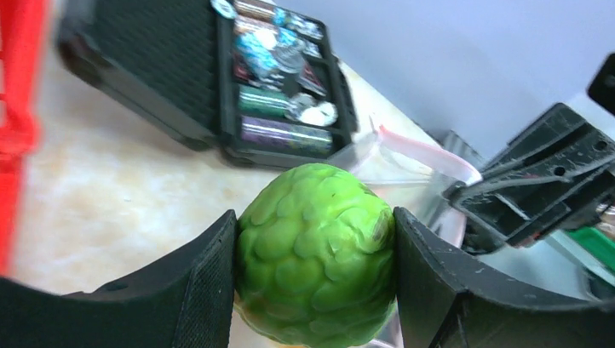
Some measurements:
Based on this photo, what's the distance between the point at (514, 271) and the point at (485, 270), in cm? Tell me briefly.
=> As the crow flies, the point at (514, 271) to the point at (485, 270) is 74.4 cm.
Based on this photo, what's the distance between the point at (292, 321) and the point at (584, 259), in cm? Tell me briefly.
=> As the crow flies, the point at (292, 321) to the point at (584, 259) is 98.0 cm.
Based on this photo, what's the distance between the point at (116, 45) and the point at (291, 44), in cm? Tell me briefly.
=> As the crow flies, the point at (116, 45) to the point at (291, 44) is 32.0 cm.
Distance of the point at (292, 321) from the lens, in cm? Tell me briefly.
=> Looking through the camera, the point at (292, 321) is about 12.2 cm away.
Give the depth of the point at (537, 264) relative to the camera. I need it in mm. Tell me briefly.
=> Along the camera's viewing axis, the point at (537, 264) is 755 mm out.
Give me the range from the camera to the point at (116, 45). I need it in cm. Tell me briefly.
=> The camera sees the point at (116, 45) at a depth of 37.9 cm.
